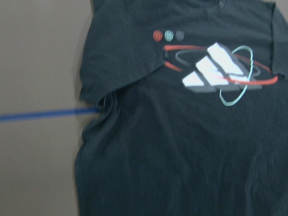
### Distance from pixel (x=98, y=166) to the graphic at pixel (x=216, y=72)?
250 millimetres.

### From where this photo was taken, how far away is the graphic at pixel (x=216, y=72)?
366 millimetres.

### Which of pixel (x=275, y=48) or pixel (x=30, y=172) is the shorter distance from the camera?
Pixel (x=30, y=172).

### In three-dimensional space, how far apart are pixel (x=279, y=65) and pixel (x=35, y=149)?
444 millimetres.

